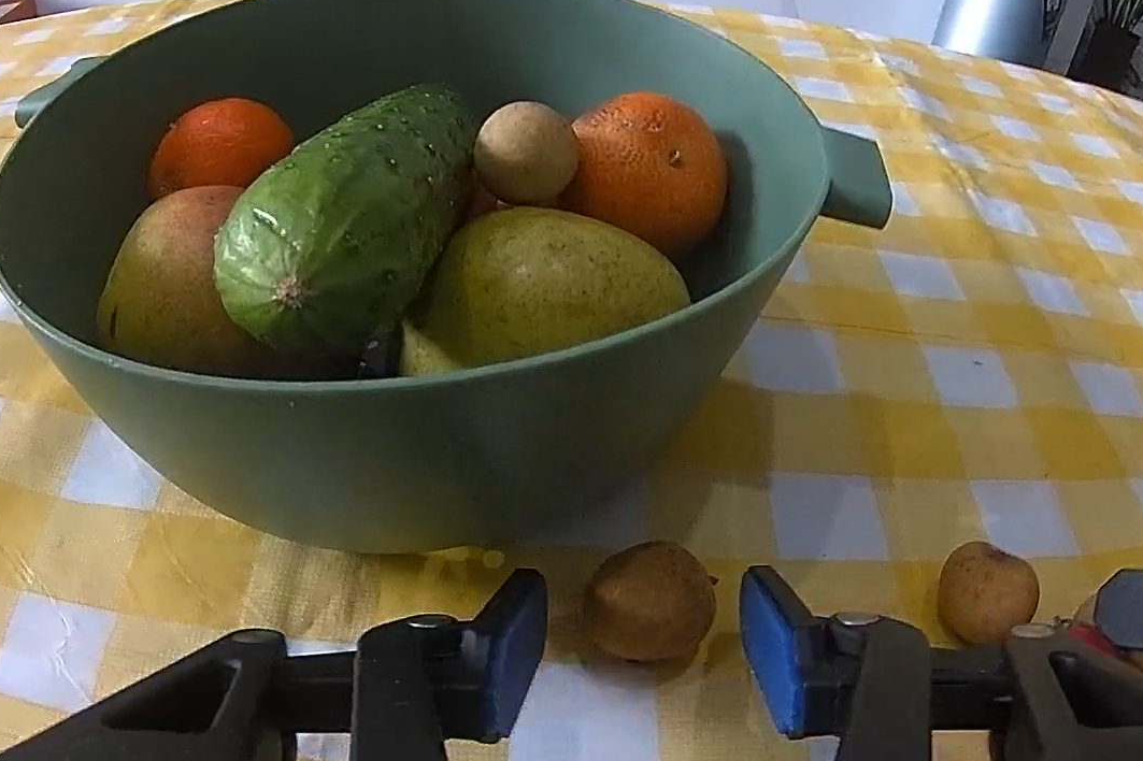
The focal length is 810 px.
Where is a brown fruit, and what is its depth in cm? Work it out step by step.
Position in the image: (649, 601)
Opposite edges: (581, 598), (716, 608)
Apparent size = √((716 − 581)² + (608 − 598)²) = 135 px
Actual size ≈ 2.8 cm
Distance from the camera = focal length × actual size / apparent size = 810 × 2.8 / 135 = 16.8 cm
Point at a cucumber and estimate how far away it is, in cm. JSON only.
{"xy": [347, 214], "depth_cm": 11.4}
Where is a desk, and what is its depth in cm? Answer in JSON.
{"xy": [1122, 345], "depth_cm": 28.0}
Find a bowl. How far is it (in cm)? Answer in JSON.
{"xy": [382, 430], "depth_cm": 11.1}
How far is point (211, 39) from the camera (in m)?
0.203
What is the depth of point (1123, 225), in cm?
36.1
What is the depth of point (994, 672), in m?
0.091
